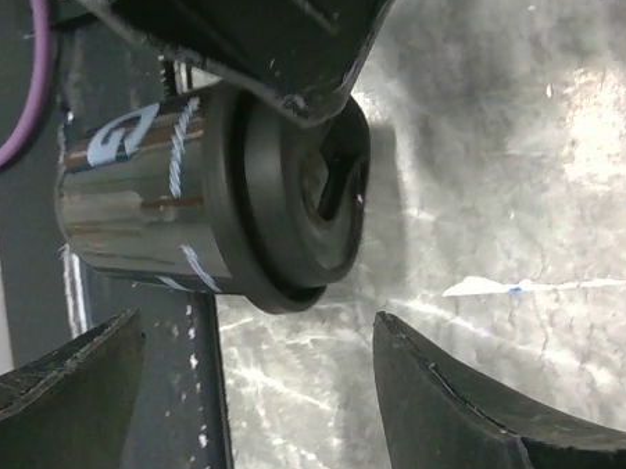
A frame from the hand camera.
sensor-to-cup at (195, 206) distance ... 0.159 m
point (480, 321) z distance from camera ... 0.217 m
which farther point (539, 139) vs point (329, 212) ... Point (539, 139)
